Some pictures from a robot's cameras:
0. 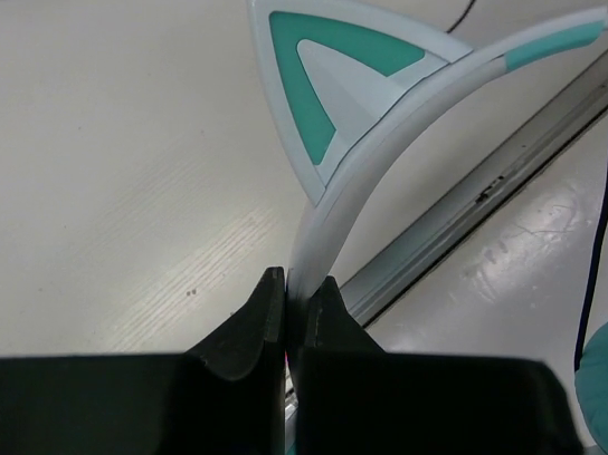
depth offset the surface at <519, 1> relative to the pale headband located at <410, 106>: 30cm
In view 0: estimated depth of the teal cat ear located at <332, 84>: 10cm
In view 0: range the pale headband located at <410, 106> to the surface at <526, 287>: 34cm
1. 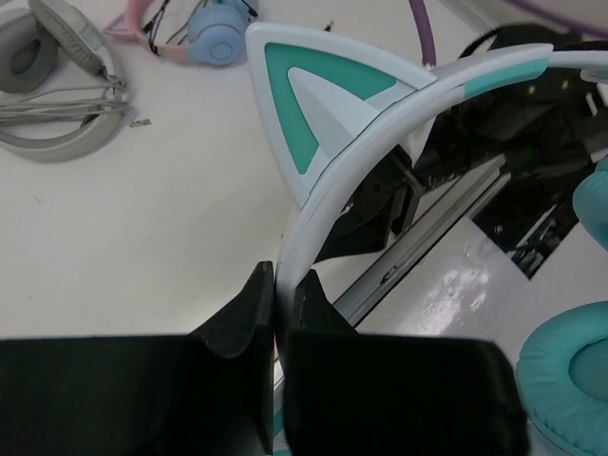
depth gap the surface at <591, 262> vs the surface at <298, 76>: 45cm
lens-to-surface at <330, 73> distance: 10cm
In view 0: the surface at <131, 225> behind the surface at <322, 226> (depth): 28cm
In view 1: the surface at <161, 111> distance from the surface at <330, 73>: 53cm
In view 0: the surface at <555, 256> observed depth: 39cm
